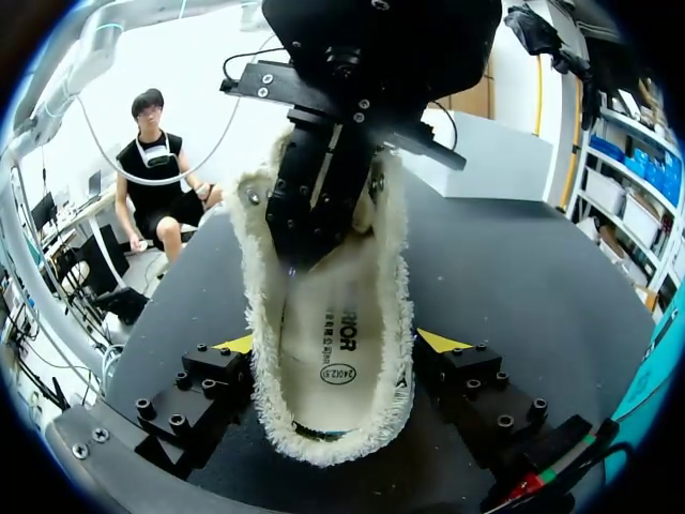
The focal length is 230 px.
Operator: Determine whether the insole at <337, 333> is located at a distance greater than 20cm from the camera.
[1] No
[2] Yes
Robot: 1
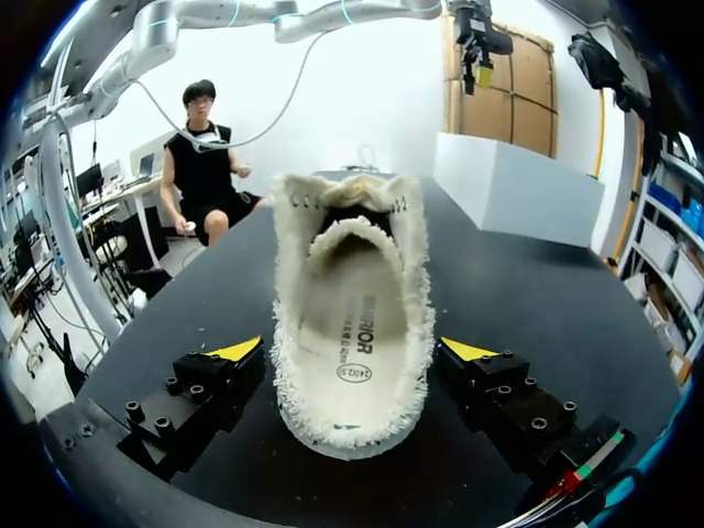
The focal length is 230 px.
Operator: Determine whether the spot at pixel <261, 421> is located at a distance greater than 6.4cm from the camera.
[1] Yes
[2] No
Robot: 1
